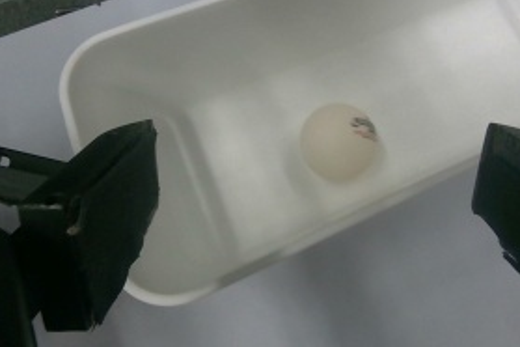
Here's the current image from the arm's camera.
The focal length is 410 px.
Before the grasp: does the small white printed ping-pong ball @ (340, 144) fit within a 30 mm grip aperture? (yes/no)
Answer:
No.
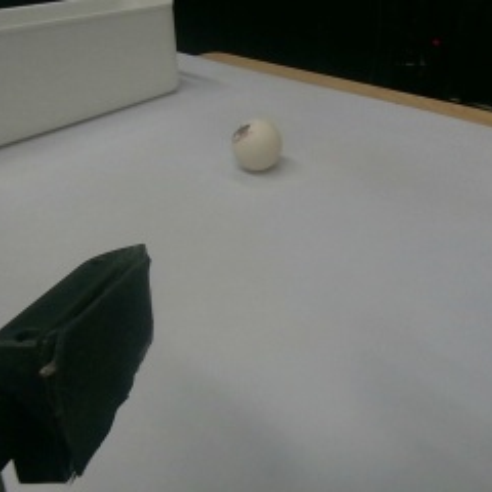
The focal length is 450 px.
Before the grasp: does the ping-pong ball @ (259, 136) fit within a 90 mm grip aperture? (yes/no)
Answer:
Yes.
